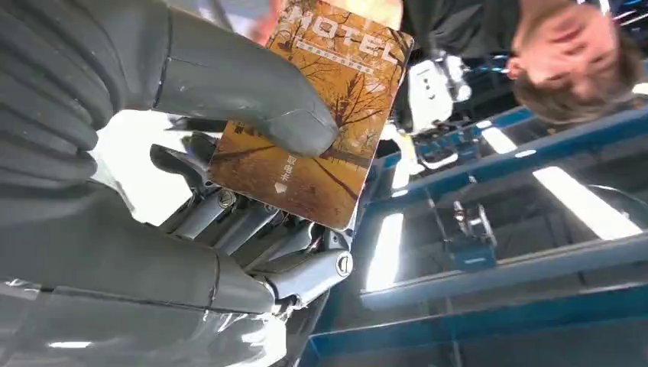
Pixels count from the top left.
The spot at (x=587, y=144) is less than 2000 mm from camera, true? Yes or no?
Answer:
No
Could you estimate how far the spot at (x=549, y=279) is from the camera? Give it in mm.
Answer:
Roughly 2148 mm from the viewpoint.
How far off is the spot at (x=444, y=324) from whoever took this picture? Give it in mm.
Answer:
About 2164 mm.
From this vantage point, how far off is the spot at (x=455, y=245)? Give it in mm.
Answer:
That's 2138 mm.
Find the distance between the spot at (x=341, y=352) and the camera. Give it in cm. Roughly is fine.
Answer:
The spot at (x=341, y=352) sits about 250 cm away.
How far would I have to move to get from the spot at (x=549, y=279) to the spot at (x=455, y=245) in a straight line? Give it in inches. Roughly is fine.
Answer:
Roughly 26 in in a straight line.
